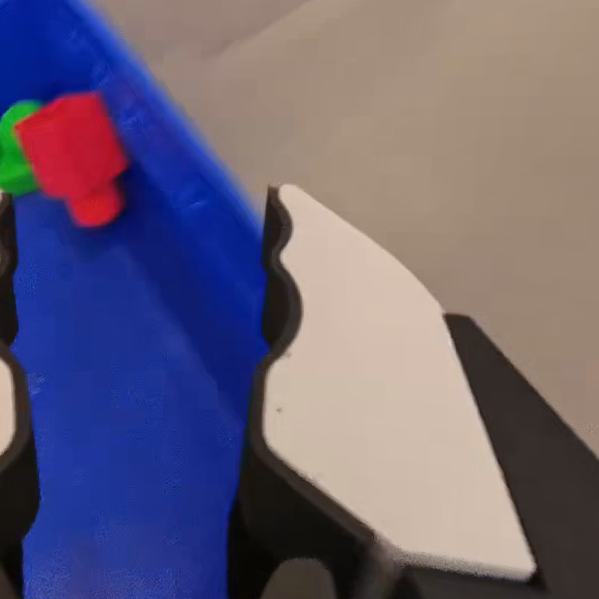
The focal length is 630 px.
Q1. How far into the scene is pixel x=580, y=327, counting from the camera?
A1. 29.0 cm.

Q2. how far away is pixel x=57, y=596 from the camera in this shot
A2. 24.4 cm.

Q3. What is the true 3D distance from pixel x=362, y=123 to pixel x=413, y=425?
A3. 25.9 cm.

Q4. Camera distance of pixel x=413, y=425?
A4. 8.1 cm.

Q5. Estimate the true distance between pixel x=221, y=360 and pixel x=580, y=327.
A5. 14.4 cm.

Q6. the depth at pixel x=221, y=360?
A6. 27.6 cm.

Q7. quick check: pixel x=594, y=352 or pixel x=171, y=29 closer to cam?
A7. Pixel x=594, y=352.

